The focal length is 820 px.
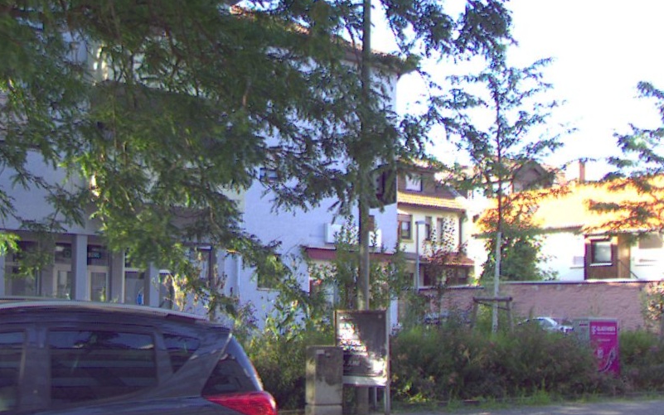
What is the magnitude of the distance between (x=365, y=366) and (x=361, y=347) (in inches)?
9.0

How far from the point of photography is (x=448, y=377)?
12.0 meters

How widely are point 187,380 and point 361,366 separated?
18.0 ft

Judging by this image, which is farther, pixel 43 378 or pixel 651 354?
pixel 651 354

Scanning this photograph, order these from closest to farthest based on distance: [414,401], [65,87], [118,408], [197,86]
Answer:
[118,408]
[197,86]
[65,87]
[414,401]

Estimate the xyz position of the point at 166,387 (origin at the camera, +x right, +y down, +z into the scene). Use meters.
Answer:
(-0.97, 1.02, 4.68)

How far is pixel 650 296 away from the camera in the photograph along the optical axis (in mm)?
22706

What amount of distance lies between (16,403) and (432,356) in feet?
28.6

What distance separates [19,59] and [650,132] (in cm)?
1803

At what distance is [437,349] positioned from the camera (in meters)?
12.2

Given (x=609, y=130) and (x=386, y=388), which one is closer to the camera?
(x=386, y=388)

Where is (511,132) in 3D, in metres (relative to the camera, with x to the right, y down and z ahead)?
(3.16, -1.29, 16.17)

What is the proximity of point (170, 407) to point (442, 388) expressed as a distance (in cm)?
793

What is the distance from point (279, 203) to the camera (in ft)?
33.4

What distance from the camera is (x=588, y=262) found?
40574mm

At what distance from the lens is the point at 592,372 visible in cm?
1388

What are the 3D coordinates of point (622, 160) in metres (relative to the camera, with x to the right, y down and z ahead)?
(6.25, -0.95, 20.06)

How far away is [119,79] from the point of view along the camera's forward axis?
5.67 m

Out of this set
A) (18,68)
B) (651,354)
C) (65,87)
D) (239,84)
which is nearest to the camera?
(18,68)

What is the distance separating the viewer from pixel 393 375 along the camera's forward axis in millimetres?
11339

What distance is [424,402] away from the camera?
11162 millimetres

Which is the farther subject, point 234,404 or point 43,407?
point 234,404

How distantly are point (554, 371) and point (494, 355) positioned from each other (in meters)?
1.08
